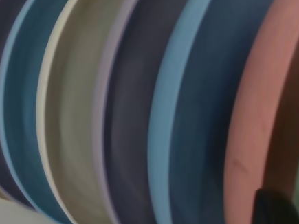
Has point x=28, y=156 got more than 0.1 m of space between it and the camera? -> yes
Compute the depth of point x=49, y=19 in camera coordinates. Use m. Reply in plain English. -> 0.252 m from the camera.
What distance separates point x=0, y=110 from the camera? Use m. Reply in plain English. -> It's roughly 0.239 m from the lens.
camera to point x=29, y=177 distance pls
Use m. Reply in plain English. -> It's roughly 0.246 m from the lens.
Please tell me the depth of point x=84, y=192 as seen from the camera. Use m. Reply in plain English. -> I'd estimate 0.234 m.
i need the depth for point x=26, y=38
Use m. Reply in plain English. -> It's 0.244 m away.
From where this photo was taken, how far away is point x=6, y=18? Use m. Reply in plain English. -> Looks like 0.268 m.
Can you estimate how far point x=49, y=19 is from point x=26, y=38? Use m. Reply in plain English. -> That's roughly 0.019 m.
